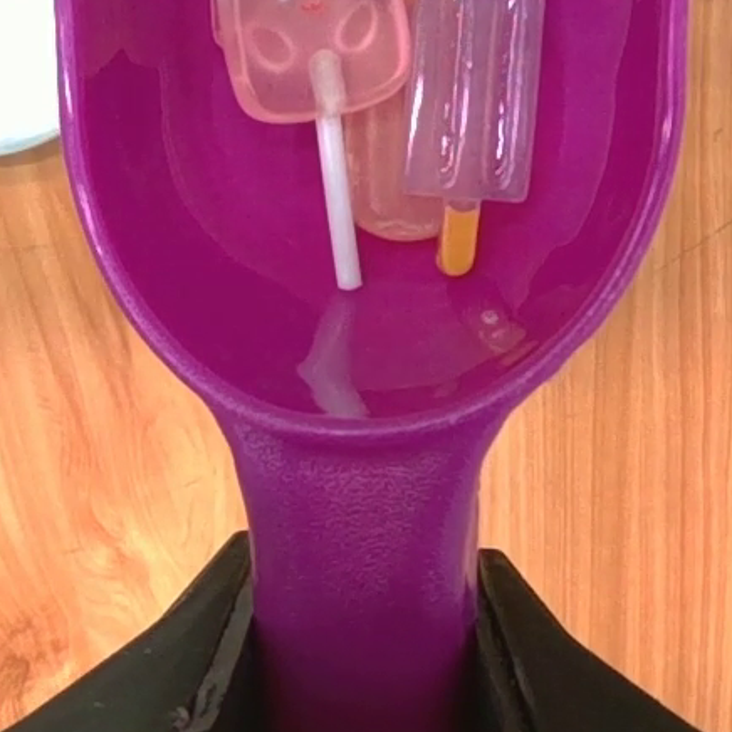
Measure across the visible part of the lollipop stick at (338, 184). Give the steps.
True span ≈ 2.1 cm
Edge pixels: (323, 50), (350, 289)
Span in the image = √((350 − 323)² + (289 − 50)²) = 241 px
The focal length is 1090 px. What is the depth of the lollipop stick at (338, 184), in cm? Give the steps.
Distance from the camera = focal length × true span ÷ span in the image = 1090 × 2.1 ÷ 241 = 9.5 cm
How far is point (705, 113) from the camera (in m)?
0.300
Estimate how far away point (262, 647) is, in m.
0.108
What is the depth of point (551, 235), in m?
0.099
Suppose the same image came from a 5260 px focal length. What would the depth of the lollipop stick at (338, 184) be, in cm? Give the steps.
Distance from the camera = focal length × true span ÷ span in the image = 5260 × 2.1 ÷ 241 = 45.8 cm
